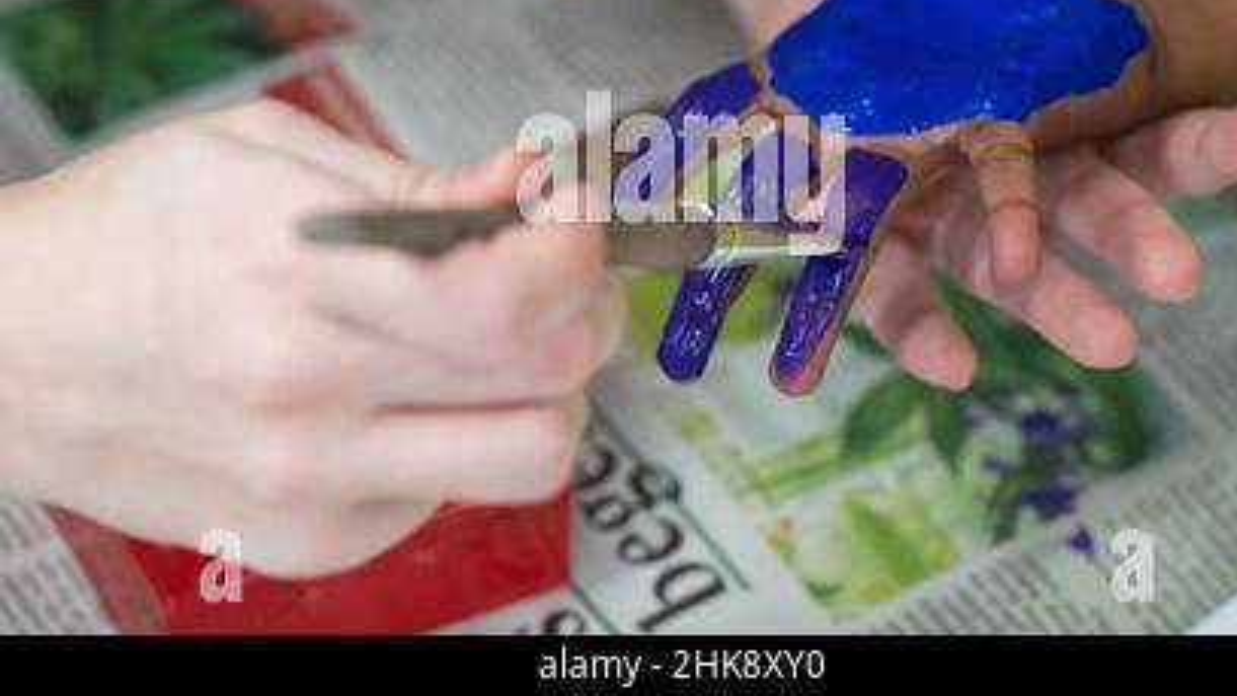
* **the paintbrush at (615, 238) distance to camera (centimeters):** 68
